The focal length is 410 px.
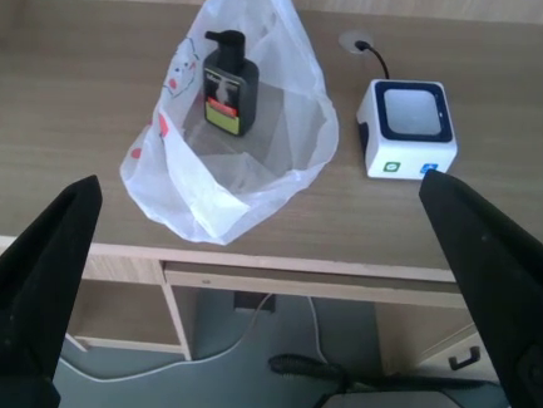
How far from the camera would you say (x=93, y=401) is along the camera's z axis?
95.9 cm

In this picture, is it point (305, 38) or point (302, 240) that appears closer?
point (302, 240)

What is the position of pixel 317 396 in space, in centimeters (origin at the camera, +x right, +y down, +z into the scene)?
(10.7, 46.4, 103.5)

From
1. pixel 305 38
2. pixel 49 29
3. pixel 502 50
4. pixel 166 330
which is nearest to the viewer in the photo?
pixel 305 38

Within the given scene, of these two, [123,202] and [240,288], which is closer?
[123,202]

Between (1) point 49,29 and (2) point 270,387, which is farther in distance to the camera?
(2) point 270,387

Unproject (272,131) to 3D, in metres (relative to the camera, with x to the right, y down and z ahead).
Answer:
(-0.001, -0.094, 0.555)

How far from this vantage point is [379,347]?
1.118m

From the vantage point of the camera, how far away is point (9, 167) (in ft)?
1.572

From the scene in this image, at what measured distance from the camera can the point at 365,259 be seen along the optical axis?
1.532 feet

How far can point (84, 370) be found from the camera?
3.259 ft

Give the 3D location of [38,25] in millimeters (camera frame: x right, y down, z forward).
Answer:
(-378, -289, 640)

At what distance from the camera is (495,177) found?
1.833ft

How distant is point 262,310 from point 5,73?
0.827m

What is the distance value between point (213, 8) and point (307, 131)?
0.183 m

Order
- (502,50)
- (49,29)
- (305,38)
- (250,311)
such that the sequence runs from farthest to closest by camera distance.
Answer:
(250,311), (502,50), (49,29), (305,38)

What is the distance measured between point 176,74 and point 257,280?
0.893 feet

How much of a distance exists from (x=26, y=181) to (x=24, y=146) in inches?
2.29

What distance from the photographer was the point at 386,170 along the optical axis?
1.705 feet

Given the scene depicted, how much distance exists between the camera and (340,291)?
0.569 metres

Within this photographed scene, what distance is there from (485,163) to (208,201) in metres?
0.372

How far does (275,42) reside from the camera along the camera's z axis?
57.7 centimetres

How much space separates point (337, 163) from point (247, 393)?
0.707m
